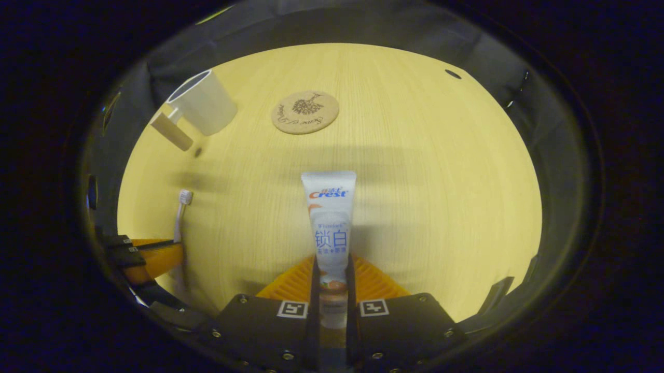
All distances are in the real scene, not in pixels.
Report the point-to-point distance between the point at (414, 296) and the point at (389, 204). Around 4.4 in.
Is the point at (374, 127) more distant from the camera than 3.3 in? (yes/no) yes
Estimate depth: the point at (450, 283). About 5.3 in.
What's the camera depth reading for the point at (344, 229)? Roughly 4.6 in from the viewpoint.
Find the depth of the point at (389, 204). It's 6.5 in away.
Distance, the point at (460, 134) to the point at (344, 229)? Estimated: 9.6 in.
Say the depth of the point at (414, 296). Around 2.6 in.
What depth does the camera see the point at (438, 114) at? Close to 7.9 in.
